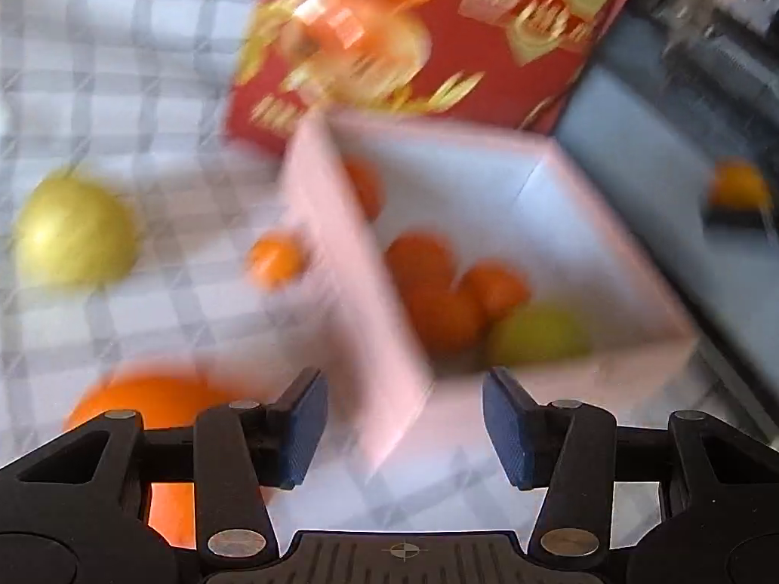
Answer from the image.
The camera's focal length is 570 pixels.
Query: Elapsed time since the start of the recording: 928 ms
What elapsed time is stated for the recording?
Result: 928 ms
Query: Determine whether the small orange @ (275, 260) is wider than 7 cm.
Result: no
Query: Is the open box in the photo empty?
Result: No, it is not.
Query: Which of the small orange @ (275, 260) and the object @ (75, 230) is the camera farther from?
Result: The small orange is further away.
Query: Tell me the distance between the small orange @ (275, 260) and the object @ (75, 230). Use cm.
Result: It comes to 10.9 cm.
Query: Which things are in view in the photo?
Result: Orange and yellow-green fruit-like objects, an open pink box, a red patterned package, a checked cloth and a black gripper.
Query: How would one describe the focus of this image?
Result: The scene beyond the gripper is noticeably blurred, whereas the gripper itself appears fairly sharp.
